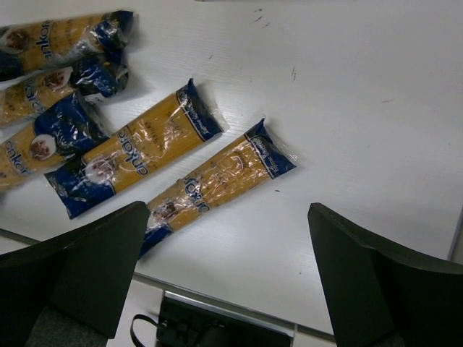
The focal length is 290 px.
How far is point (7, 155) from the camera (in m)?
0.45
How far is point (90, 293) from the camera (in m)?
0.10
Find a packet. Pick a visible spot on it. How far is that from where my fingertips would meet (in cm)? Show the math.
Where the fingertips would meet: at (226, 208), depth ≈ 14.9 cm
Packet: at (177, 124), depth ≈ 38.7 cm
Forward = object depth - fingertip depth = 38.7 - 14.9 = 23.8 cm
Right of the fingertips ≈ -7.6 cm
Down from the fingertips ≈ -8.3 cm
Total distance = √(forward² + right² + down²) = √(23.8² + (-7.6)² + (-8.3)²) = 26.3 cm
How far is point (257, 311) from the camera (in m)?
0.41
